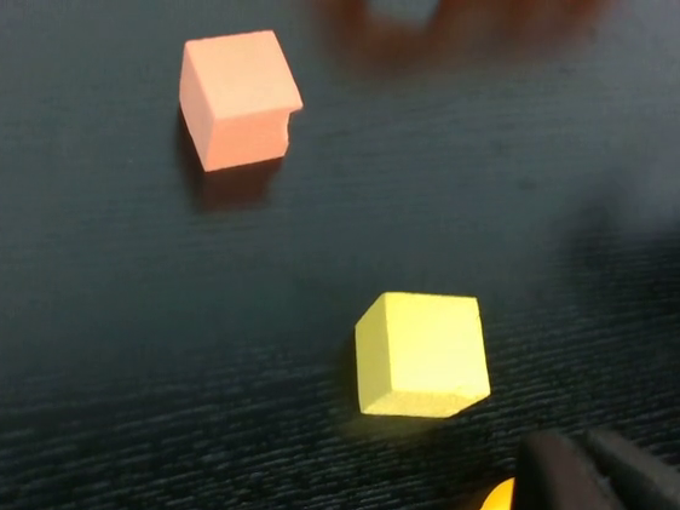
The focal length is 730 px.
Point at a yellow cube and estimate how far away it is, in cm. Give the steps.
Location: (422, 354)
Edge pixels: (355, 355), (485, 355)
Size in the image = 485 - 355 = 130 px
True size ≈ 5.0 cm
Depth = focal length · true size / size in the image = 730 · 5.0 / 130 = 28.1 cm
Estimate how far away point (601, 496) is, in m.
0.089
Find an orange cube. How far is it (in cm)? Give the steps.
Location: (235, 98)
Edge pixels: (228, 35), (252, 164)
Size in the image = √((252 - 228)² + (164 - 35)²) = 131 px
True size ≈ 5.3 cm
Depth = focal length · true size / size in the image = 730 · 5.3 / 131 = 29.5 cm
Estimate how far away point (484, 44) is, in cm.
38.1
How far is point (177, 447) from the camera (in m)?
0.262
